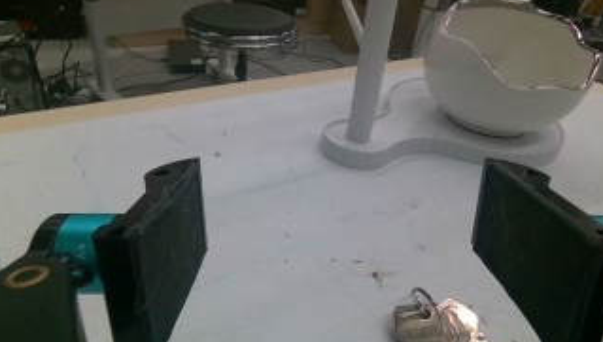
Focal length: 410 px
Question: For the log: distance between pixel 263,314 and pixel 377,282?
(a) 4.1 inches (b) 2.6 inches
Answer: (b)

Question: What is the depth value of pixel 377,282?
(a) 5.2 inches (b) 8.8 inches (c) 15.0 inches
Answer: (b)

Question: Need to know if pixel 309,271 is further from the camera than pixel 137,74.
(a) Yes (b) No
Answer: (b)

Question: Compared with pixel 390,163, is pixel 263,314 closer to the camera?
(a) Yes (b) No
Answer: (a)

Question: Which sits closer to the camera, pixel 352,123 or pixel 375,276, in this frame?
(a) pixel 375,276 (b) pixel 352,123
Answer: (a)

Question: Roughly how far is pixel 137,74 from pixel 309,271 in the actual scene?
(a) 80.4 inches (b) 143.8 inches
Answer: (a)

